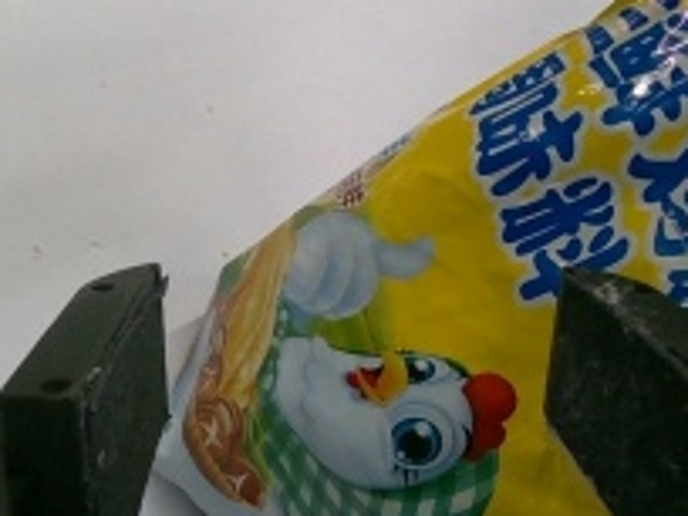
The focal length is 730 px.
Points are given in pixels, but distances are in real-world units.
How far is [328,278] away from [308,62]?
0.17m

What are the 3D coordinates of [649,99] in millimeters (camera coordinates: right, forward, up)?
(55, 139, 28)

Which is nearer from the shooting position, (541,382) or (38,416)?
(38,416)

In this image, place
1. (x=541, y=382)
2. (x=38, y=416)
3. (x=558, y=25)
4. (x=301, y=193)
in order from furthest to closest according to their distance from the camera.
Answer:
(x=558, y=25) > (x=301, y=193) > (x=541, y=382) > (x=38, y=416)

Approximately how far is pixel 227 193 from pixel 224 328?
7.9cm

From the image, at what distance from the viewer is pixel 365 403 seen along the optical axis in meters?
0.15

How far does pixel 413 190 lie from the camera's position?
157 mm

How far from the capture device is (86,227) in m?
0.22

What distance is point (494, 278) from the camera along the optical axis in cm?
14.5

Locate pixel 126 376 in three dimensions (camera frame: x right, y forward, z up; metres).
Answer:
(-0.026, 0.084, -0.014)

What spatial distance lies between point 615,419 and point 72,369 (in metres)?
0.06

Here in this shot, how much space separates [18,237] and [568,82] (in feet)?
0.49

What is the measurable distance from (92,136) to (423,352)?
0.14 metres

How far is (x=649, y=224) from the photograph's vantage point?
0.13 m

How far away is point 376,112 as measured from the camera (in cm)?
32.0

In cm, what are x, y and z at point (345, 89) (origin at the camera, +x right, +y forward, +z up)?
(0.0, 31.5, 7.0)

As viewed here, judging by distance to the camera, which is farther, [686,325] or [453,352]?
[453,352]

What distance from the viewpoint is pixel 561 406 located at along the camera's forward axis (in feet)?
0.33

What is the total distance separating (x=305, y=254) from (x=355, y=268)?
0.02 metres

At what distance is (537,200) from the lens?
144 mm

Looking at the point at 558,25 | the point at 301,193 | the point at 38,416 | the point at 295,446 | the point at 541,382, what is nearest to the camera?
the point at 38,416

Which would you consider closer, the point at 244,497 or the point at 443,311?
the point at 443,311

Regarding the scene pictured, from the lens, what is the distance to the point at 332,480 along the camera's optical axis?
153 millimetres
